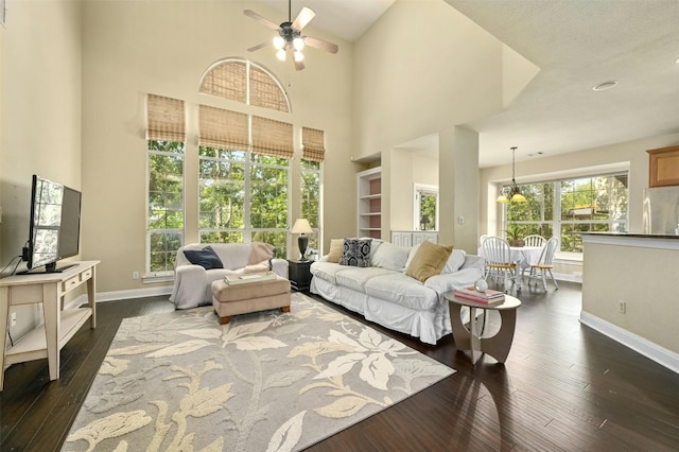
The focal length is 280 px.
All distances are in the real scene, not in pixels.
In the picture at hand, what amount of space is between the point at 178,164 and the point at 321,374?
4.34 meters

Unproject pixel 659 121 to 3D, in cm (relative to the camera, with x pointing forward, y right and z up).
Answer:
(413, 466, 152)

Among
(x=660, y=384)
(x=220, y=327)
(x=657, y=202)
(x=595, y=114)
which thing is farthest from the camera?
(x=657, y=202)

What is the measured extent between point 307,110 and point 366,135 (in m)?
1.39

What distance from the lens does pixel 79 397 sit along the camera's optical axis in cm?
190

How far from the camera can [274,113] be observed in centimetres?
567

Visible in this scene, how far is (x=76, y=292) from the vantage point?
3.98m

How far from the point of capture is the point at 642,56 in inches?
98.3

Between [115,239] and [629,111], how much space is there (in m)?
7.58

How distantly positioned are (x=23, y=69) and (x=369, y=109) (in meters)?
5.19

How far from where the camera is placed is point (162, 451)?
1428 mm

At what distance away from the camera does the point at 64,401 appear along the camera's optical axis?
1.85 metres

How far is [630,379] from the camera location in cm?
216

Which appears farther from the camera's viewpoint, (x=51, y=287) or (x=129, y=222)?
(x=129, y=222)

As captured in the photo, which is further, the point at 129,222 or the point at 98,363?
the point at 129,222

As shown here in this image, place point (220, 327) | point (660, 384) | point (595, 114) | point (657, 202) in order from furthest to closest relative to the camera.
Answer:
1. point (657, 202)
2. point (595, 114)
3. point (220, 327)
4. point (660, 384)

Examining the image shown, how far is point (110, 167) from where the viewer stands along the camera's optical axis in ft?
14.2

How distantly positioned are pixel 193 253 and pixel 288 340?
230 centimetres

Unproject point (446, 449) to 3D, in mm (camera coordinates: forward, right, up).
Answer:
(1478, 556, -1165)

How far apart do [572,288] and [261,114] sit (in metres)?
6.70

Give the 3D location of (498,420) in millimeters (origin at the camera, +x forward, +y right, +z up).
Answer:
(1690, 947, -1162)

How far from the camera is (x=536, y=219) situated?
678 cm

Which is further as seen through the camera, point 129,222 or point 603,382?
point 129,222
